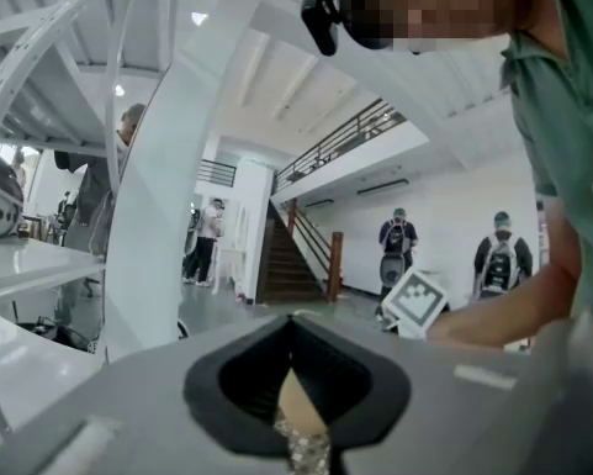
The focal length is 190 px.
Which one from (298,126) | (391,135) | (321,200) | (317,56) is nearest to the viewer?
(317,56)

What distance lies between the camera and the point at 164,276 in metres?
0.480

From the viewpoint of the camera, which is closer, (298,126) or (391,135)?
(391,135)

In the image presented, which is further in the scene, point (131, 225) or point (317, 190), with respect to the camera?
point (317, 190)

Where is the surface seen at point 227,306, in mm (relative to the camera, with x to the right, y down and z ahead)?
(-872, 897, 2230)

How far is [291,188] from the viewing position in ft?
15.680

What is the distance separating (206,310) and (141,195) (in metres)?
1.896

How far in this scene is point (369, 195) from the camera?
4058 millimetres

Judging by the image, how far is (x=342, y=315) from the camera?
99.98 inches

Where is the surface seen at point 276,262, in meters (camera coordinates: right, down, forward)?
(-0.360, 0.459, 3.417)

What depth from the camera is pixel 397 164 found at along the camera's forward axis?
3011 mm

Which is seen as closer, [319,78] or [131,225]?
[131,225]

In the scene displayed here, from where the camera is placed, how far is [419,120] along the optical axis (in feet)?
5.329

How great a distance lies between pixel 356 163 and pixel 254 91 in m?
3.900

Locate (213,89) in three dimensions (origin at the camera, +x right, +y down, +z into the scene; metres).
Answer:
(-0.303, -0.553, 0.537)

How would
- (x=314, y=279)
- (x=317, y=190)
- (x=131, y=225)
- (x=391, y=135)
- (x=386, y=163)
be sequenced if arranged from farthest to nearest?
(x=317, y=190) > (x=314, y=279) > (x=386, y=163) > (x=391, y=135) > (x=131, y=225)

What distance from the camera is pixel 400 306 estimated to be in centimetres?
20.8

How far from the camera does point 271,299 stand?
2711 millimetres

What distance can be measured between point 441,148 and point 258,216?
2.945m

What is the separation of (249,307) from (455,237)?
3.412 m

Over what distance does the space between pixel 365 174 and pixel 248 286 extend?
2.848 m

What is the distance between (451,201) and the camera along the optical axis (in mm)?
2704

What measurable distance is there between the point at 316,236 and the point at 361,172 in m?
1.730
